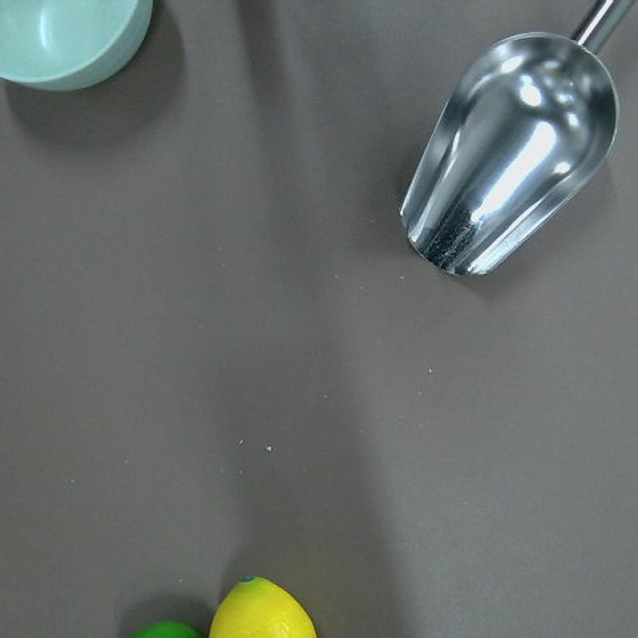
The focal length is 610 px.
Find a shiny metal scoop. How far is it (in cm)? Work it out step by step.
Pixel: (525, 132)
Edges: (457, 86), (596, 169)
Apparent span = √((596 - 457)² + (169 - 86)²) = 162 px
Actual span ≈ 9.6 cm
Distance = focal length · actual span / apparent span = 610 · 9.6 / 162 = 36.1 cm
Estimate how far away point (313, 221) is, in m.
0.412
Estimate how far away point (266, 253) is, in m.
0.415
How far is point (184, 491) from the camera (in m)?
0.414
